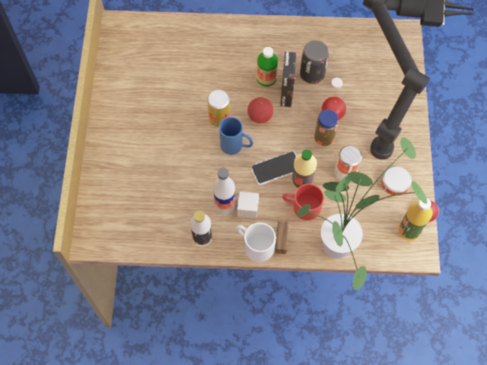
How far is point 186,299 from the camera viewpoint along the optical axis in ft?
9.570

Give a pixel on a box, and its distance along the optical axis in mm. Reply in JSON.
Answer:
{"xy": [288, 79], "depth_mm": 2233}

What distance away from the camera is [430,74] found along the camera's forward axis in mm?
3345

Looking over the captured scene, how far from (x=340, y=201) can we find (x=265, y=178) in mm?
301

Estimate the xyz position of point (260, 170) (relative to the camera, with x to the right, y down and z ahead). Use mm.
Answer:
(52, -36, 2279)

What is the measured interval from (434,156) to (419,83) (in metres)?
1.177

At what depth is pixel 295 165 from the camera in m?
2.149

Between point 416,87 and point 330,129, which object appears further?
point 330,129

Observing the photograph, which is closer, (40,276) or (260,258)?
(260,258)

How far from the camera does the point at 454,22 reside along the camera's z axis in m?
3.461

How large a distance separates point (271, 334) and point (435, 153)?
1.042 metres

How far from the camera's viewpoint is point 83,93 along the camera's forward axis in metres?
2.280

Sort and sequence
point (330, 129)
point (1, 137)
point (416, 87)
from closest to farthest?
point (416, 87)
point (330, 129)
point (1, 137)

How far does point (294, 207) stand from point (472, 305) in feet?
3.579

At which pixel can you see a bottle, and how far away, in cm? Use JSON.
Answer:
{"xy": [303, 169], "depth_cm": 213.5}

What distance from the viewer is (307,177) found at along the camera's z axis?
2173 mm

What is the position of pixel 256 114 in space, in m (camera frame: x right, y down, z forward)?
(0.041, -0.208, 2.297)

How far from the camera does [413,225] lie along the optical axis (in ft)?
6.865

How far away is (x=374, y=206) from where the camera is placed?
2.240 m
